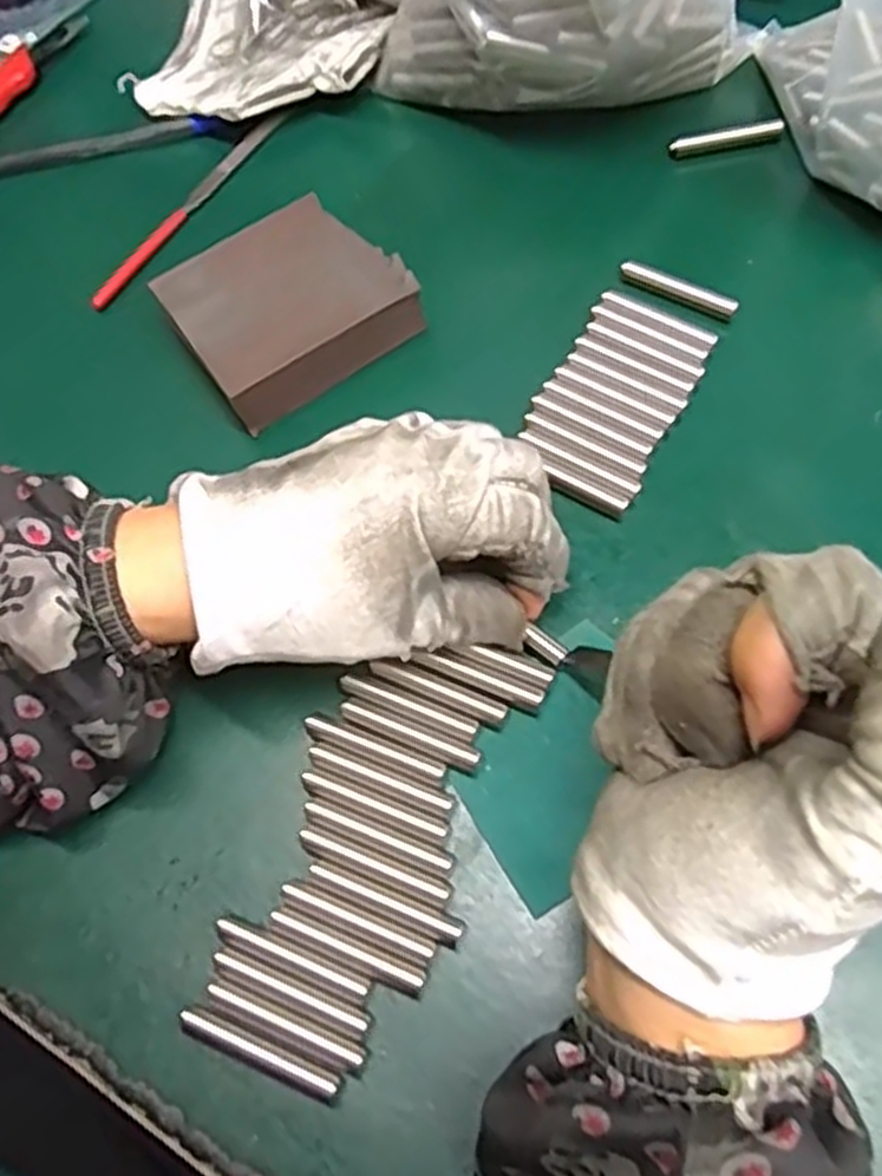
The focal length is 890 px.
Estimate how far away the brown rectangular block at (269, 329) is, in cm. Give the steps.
Edges: (208, 375), (398, 255)
Actual size ≈ 8.7 cm
Size in pixels = √((398 − 208)² + (375 − 255)²) = 225 px
Depth = focal length × actual size / size in pixels = 890 × 8.7 / 225 = 34.4 cm
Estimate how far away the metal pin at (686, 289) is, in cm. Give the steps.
Edges: (620, 267), (735, 313)
Actual size ≈ 4.9 cm
Size in pixels = √((735 − 620)² + (313 − 267)²) = 124 px
Depth = focal length × actual size / size in pixels = 890 × 4.9 / 124 = 35.2 cm
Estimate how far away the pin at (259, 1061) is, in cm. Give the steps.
Edges: (180, 1014), (336, 1096)
Actual size ≈ 4.8 cm
Size in pixels = √((336 − 180)² + (1096 − 1014)²) = 176 px
Depth = focal length × actual size / size in pixels = 890 × 4.8 / 176 = 24.3 cm
